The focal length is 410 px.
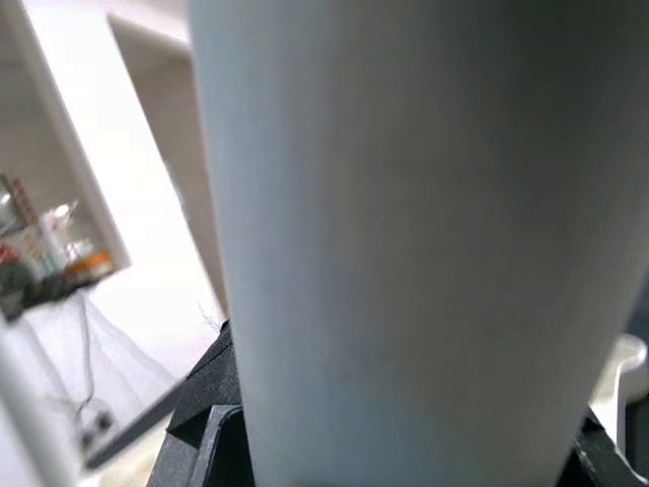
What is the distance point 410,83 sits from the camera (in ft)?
0.120

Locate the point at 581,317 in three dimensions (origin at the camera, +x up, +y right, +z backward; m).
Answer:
(-0.009, 0.030, -0.048)

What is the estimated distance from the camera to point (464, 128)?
37mm

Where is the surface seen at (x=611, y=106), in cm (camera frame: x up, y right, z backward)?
(1.2, 2.7, -3.8)

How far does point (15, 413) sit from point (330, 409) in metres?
0.458

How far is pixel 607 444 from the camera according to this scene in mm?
63

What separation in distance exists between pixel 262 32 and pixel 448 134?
0.021 meters

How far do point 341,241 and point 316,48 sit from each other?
19 millimetres

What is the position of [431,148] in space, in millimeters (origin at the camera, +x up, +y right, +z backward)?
(8, 10, -38)

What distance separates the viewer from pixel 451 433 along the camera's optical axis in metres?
0.053

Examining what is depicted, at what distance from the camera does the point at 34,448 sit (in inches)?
15.18

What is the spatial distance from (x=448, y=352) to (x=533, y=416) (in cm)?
1.9

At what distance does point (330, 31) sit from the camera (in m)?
0.037

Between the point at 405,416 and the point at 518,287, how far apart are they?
0.022 metres

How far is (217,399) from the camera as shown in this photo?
66 millimetres

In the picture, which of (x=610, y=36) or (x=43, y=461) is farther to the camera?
(x=43, y=461)

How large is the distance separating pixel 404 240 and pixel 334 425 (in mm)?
28

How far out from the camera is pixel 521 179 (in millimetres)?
39

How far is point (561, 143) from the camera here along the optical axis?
38mm

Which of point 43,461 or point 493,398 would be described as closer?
point 493,398
